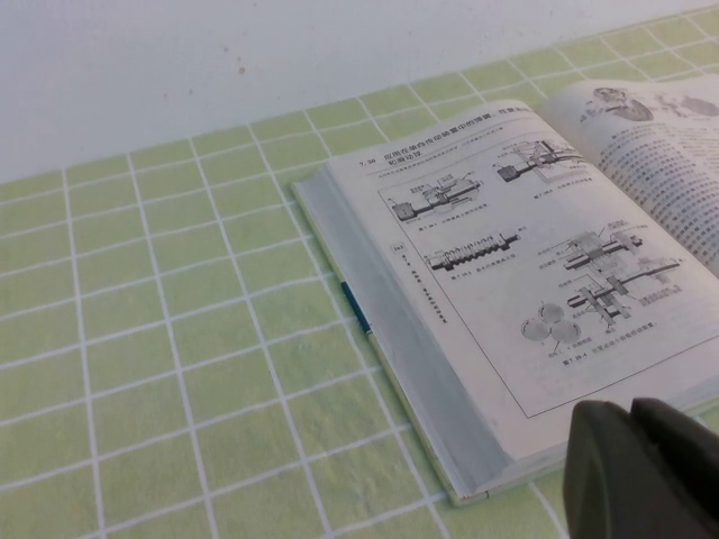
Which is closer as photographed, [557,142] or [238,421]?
[238,421]

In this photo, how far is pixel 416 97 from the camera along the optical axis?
1.882 ft

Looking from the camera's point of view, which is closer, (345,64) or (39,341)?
(39,341)

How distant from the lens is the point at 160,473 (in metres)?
0.33

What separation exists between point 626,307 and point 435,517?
6.10 inches

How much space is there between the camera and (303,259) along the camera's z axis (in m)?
0.43

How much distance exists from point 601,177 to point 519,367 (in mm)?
171

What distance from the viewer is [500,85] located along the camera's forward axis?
583 millimetres

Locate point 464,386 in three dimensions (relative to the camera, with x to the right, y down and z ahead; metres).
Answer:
(0.055, 0.055, 0.343)

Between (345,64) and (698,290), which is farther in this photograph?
(345,64)

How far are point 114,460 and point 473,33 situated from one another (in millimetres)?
456

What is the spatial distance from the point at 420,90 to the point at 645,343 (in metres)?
0.32

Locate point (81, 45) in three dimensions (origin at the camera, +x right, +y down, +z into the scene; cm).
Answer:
(-18.5, -15.8, 46.3)

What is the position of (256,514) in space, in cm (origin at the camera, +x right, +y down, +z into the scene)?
(-4.5, 10.9, 31.3)

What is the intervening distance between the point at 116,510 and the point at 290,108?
1.155 feet

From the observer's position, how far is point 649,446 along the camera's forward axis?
92 mm

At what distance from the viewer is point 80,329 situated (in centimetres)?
39.8

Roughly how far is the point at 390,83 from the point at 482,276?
26.0 centimetres

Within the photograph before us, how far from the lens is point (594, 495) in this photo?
9.5cm

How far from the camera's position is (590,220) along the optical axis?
0.42 meters

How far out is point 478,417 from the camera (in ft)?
1.08
